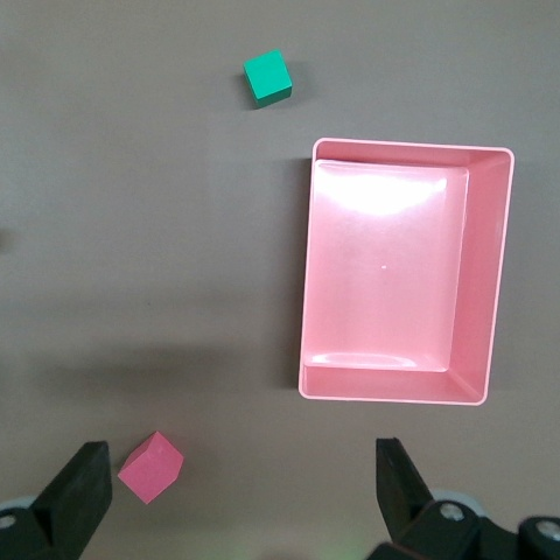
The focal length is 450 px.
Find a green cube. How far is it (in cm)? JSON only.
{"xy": [266, 72], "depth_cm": 56.6}
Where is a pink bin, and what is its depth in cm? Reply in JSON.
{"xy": [406, 236], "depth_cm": 64.1}
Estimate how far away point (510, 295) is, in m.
0.655
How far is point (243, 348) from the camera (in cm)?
66.6
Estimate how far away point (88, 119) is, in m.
0.620
